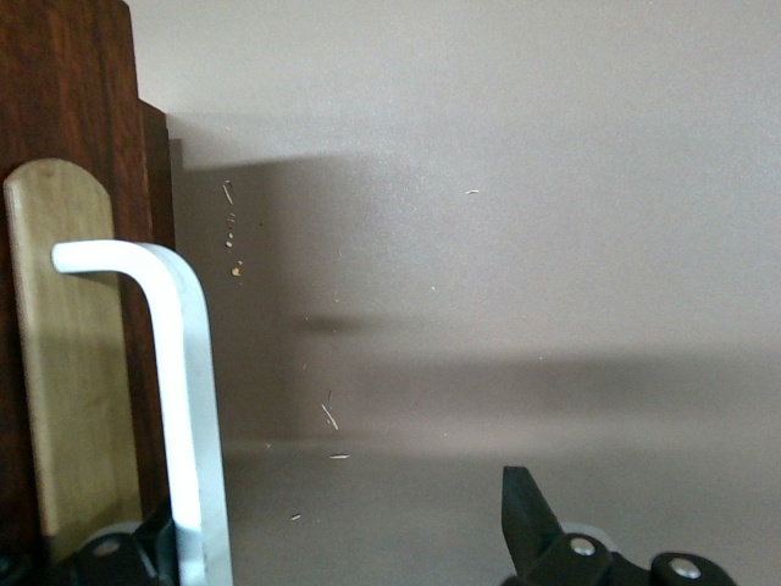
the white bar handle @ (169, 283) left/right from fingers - 43 mm left.
